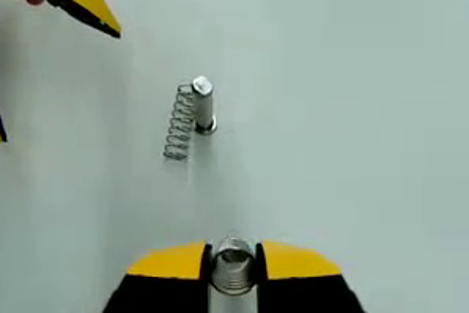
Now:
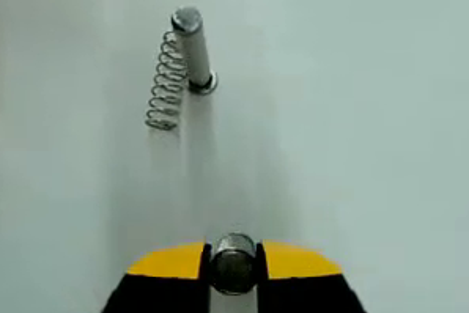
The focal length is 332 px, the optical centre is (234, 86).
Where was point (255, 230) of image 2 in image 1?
[241, 237]
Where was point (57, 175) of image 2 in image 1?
[86, 190]
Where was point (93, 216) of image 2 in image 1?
[116, 223]
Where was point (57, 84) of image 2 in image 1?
[87, 117]
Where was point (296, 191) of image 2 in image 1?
[273, 210]
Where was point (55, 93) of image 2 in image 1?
[86, 124]
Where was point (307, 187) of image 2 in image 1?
[281, 208]
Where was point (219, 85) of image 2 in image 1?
[219, 127]
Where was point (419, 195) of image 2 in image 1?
[369, 218]
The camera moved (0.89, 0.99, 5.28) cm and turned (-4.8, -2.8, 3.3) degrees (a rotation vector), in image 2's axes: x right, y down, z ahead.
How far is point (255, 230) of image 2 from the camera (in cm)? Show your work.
In image 1: (241, 237)
Lens distortion: too large to triangulate
Depth by eye ~ 14.1 cm
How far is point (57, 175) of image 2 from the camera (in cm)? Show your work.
In image 1: (86, 190)
Lens distortion: too large to triangulate
Depth by eye ~ 15.0 cm
